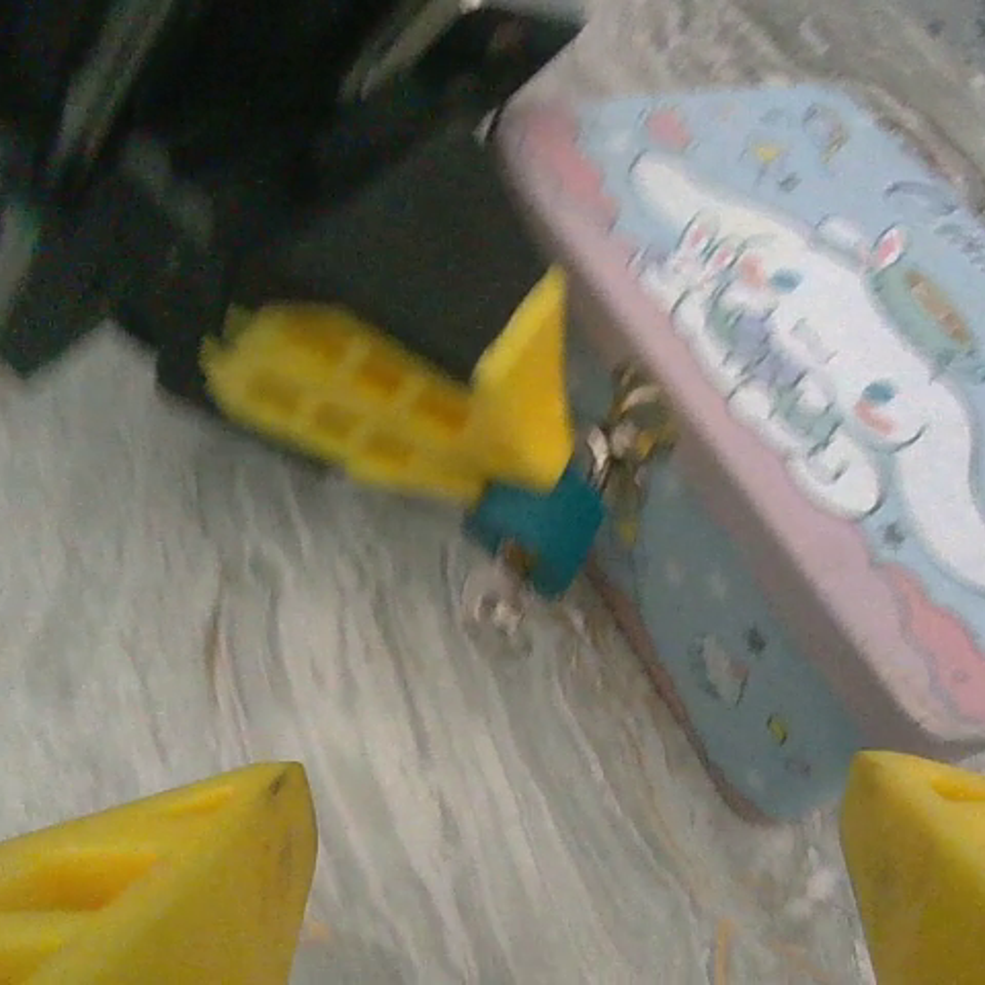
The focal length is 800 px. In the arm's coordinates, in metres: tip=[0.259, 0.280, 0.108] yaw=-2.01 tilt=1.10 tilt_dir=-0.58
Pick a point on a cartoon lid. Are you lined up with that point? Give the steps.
Cartoon lid: at (834, 390)
Spot straight below the gripper: (466, 923)
Offset right in the image ≈ 0.061 m
Offset up in the image ≈ 0.091 m
Image right, in the arm's axes = (cos(yaw), sin(yaw)) = (cos(-2.01), sin(-2.01)) = (-0.425, -0.905)
Image up, in the arm's axes = (-sin(yaw), cos(yaw)) = (0.905, -0.425)
Move = offset right × image right + offset up × image up = 0.061 × (-0.425, -0.905) + 0.091 × (0.905, -0.425) = (0.056, -0.094) m
Goal = tip + move = (0.259, 0.280) + (0.056, -0.094) = (0.315, 0.186) m
Distance to move = √(0.056² + (-0.094)²) = 0.109 m
Lined up (within 0.02 m)? 0.109 ≥ 0.02, so no
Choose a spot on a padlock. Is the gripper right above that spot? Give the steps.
Padlock: at (536, 530)
Spot straight below the gripper: (466, 923)
Offset right in the image ≈ 0.001 m
Offset up in the image ≈ 0.058 m
Image right, in the arm's axes = (cos(yaw), sin(yaw)) = (cos(-2.01), sin(-2.01)) = (-0.425, -0.905)
Image up, in the arm's axes = (-sin(yaw), cos(yaw)) = (0.905, -0.425)
Move = offset right × image right + offset up × image up = 0.001 × (-0.425, -0.905) + 0.058 × (0.905, -0.425) = (0.052, -0.026) m
Goal = tip + move = (0.259, 0.280) + (0.052, -0.026) = (0.311, 0.254) m
Distance to move = √(0.052² + (-0.026)²) = 0.058 m
Lined up (within 0.02 m)? 0.058 ≥ 0.02, so no
